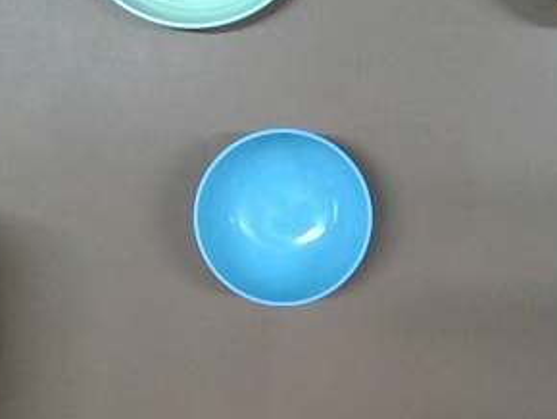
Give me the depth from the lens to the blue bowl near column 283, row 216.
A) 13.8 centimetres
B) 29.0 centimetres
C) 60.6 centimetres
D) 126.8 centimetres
C
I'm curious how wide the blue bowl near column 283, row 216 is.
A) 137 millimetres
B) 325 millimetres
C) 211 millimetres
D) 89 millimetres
A
